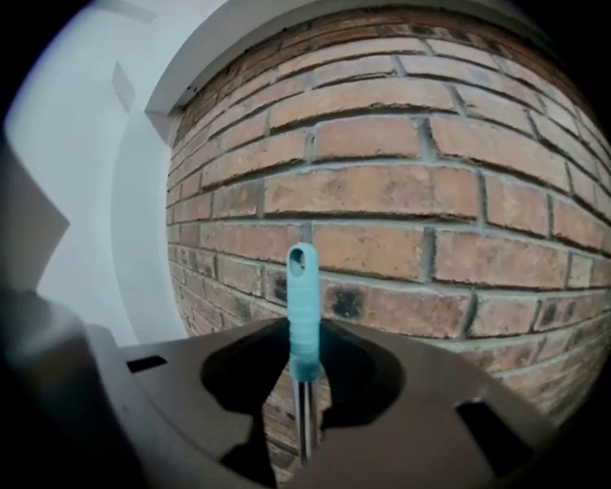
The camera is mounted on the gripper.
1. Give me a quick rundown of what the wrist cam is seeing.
A light teal handle with a hole at its end and a metal shaft sits upright at the gripper, near the bottom centre. Behind it is a reddish-brown brick wall, with white painted surfaces on the left. The view is a wide fisheye with dark corners.
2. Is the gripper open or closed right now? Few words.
Mostly closed, around the tool
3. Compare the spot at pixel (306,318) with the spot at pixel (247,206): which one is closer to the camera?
spot at pixel (306,318)
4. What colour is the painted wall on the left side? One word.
White
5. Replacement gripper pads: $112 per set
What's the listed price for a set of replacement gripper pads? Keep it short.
$112 per set
